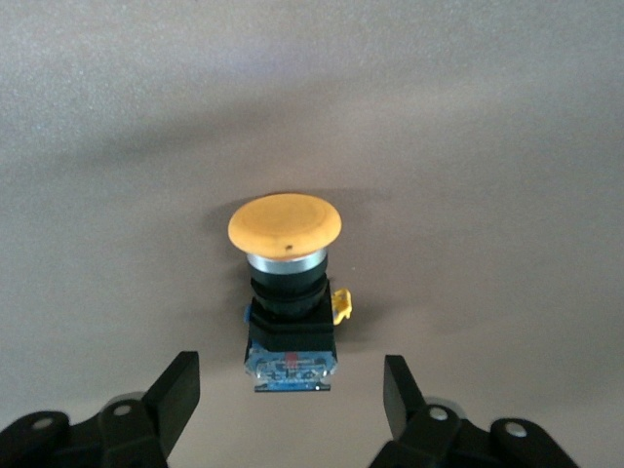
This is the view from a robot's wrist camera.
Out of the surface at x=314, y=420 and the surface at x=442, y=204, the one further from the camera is the surface at x=314, y=420.
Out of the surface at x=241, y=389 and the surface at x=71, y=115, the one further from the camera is the surface at x=241, y=389.
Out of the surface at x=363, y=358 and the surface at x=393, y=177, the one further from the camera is the surface at x=363, y=358.
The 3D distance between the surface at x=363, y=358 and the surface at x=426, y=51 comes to 5.4 in.
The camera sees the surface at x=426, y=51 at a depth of 4.9 in.
